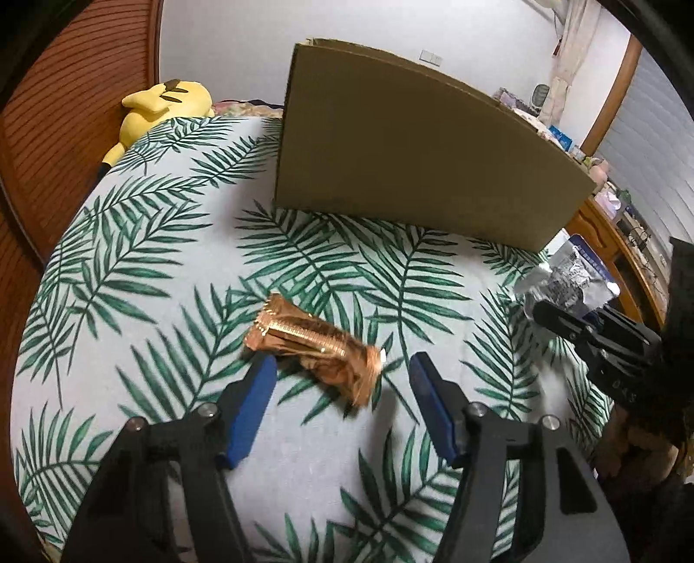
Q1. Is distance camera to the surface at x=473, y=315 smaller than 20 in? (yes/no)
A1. Yes

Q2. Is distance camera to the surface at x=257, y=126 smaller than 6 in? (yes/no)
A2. No

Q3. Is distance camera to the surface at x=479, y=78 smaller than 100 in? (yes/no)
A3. Yes

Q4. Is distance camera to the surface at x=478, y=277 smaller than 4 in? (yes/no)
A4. No

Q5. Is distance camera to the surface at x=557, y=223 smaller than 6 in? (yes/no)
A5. No

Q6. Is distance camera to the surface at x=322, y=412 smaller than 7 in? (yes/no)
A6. Yes

